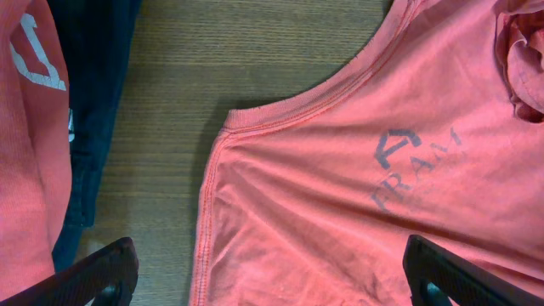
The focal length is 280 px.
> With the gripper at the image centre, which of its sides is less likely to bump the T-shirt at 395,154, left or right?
left
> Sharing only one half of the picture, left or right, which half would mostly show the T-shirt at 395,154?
right
